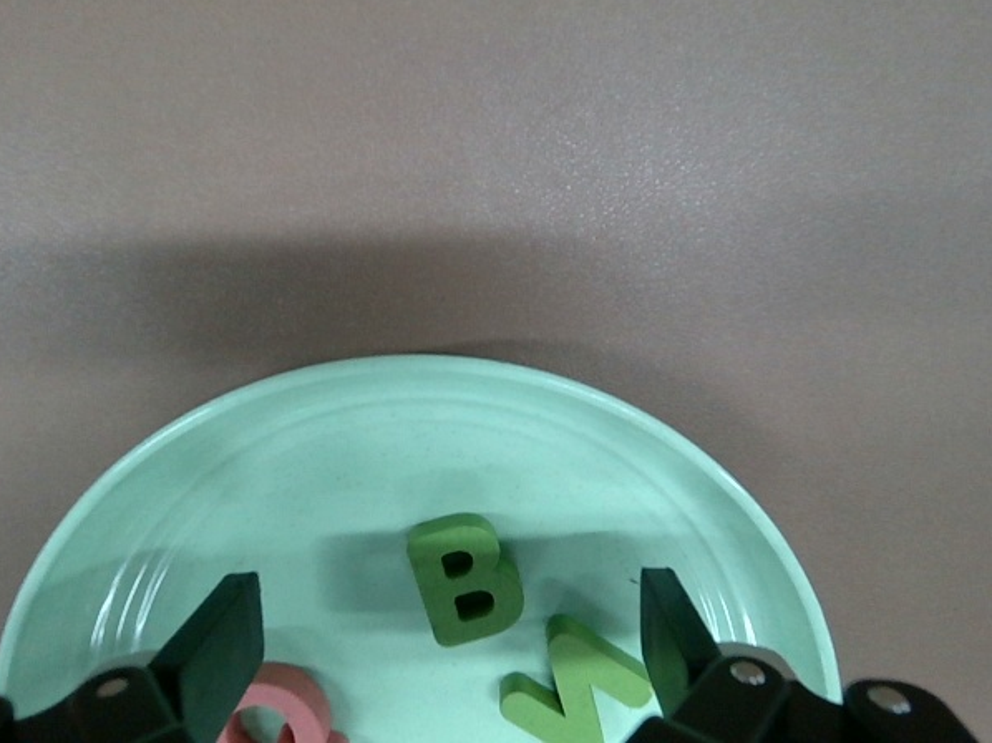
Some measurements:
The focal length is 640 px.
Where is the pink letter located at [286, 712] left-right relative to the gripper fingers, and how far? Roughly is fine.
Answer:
For the pink letter located at [286, 712]: 0.04 m left.
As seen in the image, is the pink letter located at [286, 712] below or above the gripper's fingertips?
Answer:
In the image, the pink letter located at [286, 712] is below the gripper's fingertips.
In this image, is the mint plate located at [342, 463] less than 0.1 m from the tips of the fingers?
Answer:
yes
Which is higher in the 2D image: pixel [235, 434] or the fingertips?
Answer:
In the 2D image, pixel [235, 434] appears higher than the fingertips.
